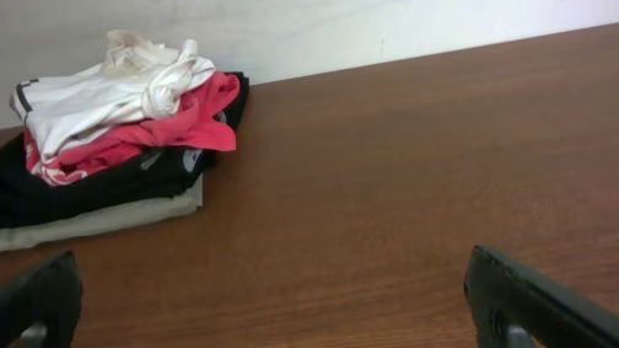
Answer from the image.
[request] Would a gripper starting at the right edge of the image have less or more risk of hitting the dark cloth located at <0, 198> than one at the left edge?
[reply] less
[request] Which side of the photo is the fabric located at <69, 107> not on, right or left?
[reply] right
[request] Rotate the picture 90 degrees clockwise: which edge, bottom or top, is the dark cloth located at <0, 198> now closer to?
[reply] top
